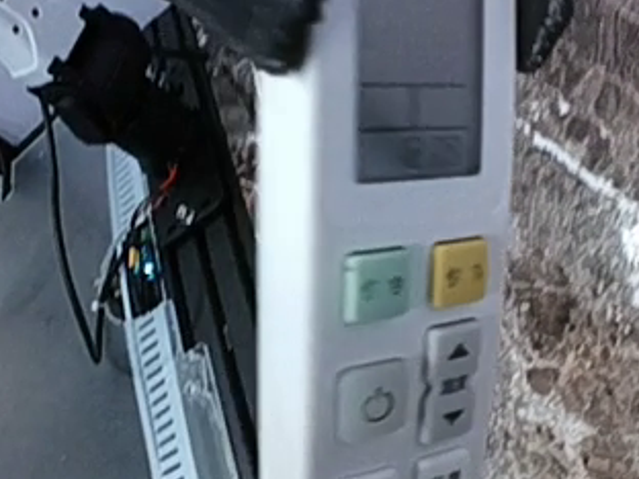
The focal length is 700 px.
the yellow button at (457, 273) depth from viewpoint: 10.1 cm
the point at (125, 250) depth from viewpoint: 56.7 cm
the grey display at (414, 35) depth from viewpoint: 9.0 cm
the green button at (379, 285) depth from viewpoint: 9.6 cm
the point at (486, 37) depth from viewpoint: 9.4 cm
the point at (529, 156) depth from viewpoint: 39.2 cm
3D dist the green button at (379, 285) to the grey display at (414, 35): 3.4 cm
